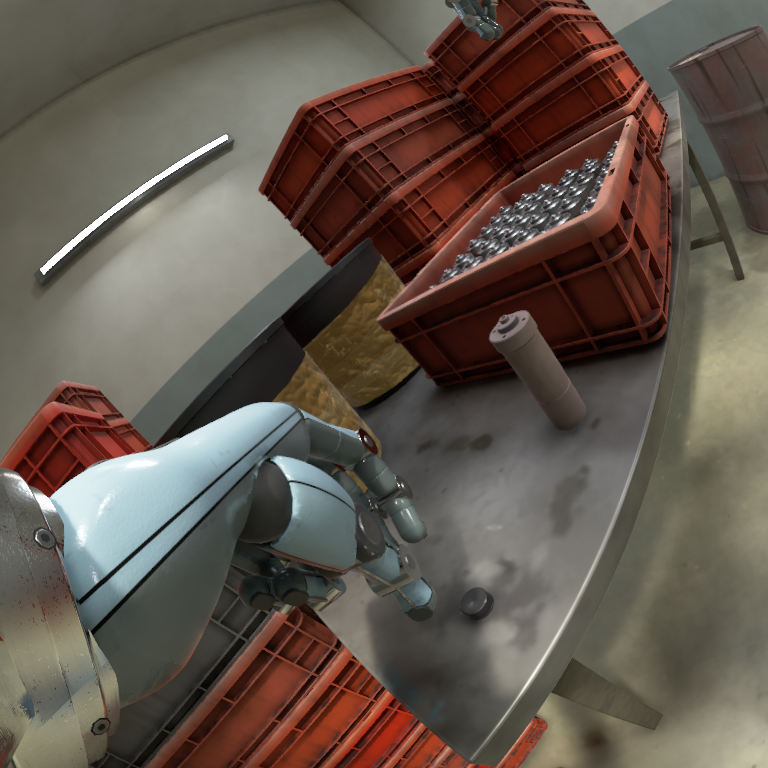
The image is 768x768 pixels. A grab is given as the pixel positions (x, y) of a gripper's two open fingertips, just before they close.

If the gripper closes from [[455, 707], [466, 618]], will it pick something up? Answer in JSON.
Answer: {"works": false, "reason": "finger_hits_object"}

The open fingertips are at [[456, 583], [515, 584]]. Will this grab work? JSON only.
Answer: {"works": false, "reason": "slips"}

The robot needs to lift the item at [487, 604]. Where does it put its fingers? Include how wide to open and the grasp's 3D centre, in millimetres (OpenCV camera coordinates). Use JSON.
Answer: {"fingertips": [[457, 630], [499, 578]], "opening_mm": 41, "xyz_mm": [57, 134, 205]}

